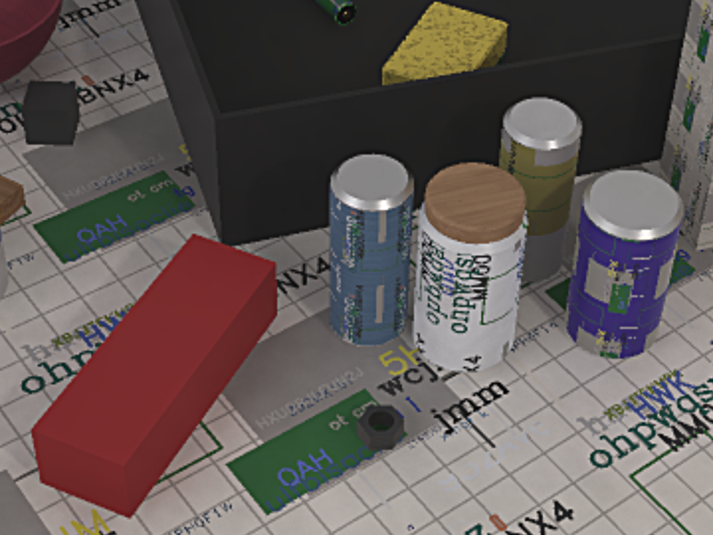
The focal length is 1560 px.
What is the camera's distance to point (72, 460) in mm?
955

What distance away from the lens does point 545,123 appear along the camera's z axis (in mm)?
1030

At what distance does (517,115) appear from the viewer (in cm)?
103.5

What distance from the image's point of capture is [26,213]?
1157 millimetres
